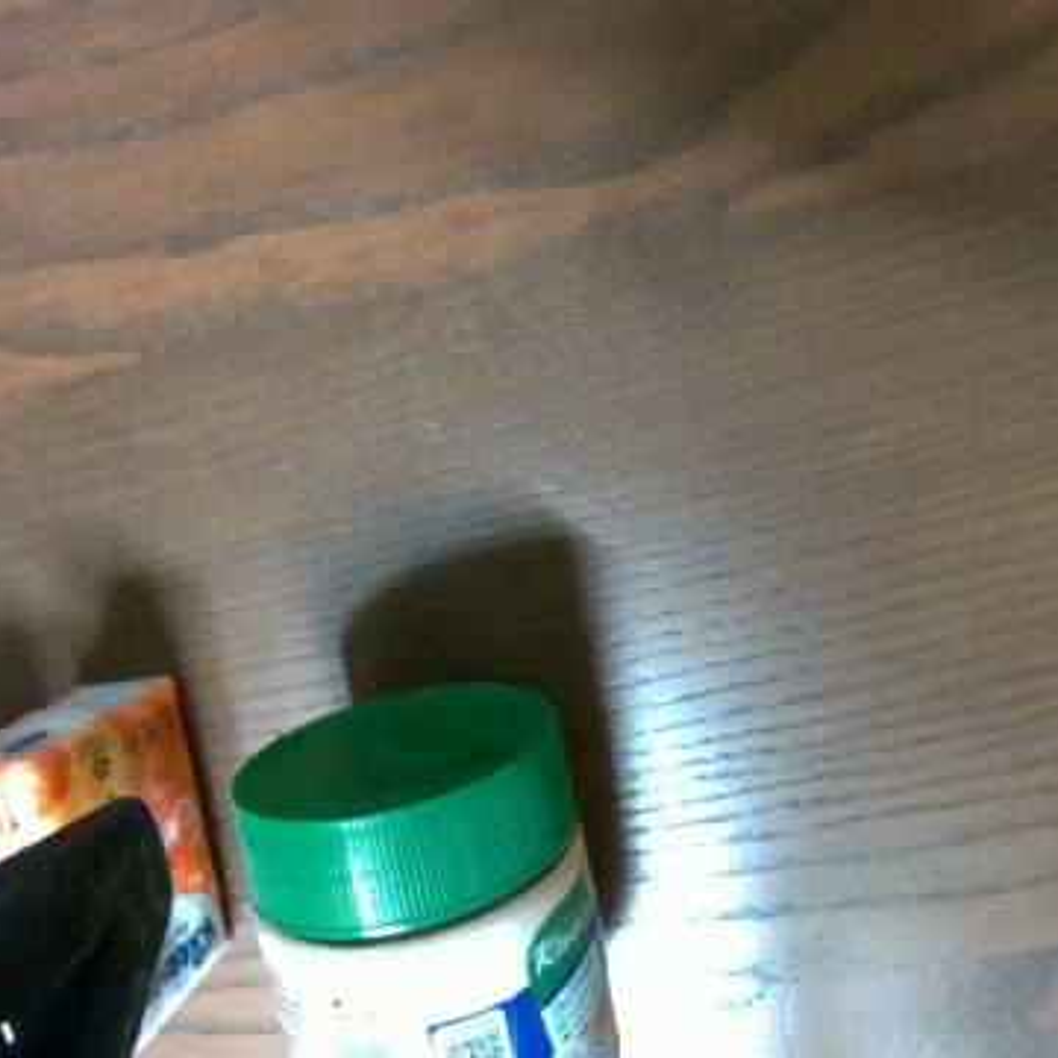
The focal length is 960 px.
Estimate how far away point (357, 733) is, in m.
0.193
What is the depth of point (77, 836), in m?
0.083
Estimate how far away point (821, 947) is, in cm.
22.9
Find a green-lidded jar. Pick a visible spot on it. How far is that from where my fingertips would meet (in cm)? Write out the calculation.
Where the fingertips would meet: pixel (624, 875), depth ≈ 9.5 cm
Green-lidded jar: pixel (415, 865), depth ≈ 15.9 cm
Forward = object depth − fingertip depth = 15.9 − 9.5 = 6.4 cm
Right of the fingertips ≈ -3.5 cm
Down from the fingertips ≈ 2.2 cm
Straight-line distance = √(forward² + right² + down²) = √(6.4² + (-3.5)² + 2.2²) = 7.6 cm
